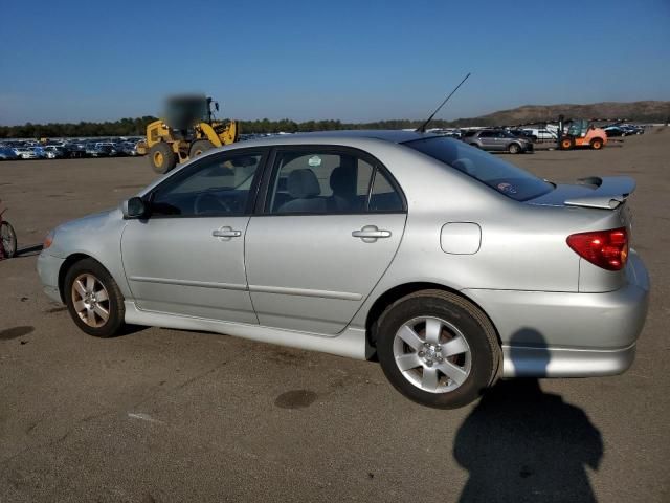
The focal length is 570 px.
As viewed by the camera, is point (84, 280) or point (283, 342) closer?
point (283, 342)

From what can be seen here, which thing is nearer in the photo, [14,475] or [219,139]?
[14,475]

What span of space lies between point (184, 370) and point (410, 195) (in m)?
2.03

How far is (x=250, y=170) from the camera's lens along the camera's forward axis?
3998 millimetres

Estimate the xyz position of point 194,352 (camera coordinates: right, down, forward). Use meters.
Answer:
(-1.07, 0.77, 4.31)

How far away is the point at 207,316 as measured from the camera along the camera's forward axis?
13.3ft

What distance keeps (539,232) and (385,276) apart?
0.87m

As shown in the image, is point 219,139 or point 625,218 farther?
point 219,139

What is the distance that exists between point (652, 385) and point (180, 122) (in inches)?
985

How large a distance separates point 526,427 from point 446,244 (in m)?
1.09

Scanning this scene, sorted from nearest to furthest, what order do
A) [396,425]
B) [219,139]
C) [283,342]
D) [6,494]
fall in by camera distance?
[6,494] < [396,425] < [283,342] < [219,139]

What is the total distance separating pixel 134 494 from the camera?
264 cm

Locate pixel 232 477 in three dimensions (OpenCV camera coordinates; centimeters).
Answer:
(-49, 109, 274)

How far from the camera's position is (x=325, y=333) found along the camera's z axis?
11.9ft

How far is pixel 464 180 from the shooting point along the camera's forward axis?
3.21 m

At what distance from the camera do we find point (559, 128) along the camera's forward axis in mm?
39281

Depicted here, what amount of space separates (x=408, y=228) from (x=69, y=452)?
2.19 m

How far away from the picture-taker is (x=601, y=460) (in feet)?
9.04

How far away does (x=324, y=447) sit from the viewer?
2.98 meters

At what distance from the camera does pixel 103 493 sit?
8.72ft

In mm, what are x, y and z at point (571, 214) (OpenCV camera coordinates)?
(1229, -194, 2953)

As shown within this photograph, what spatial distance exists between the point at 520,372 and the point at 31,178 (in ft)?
83.9

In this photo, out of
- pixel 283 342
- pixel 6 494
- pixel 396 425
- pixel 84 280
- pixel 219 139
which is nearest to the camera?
pixel 6 494
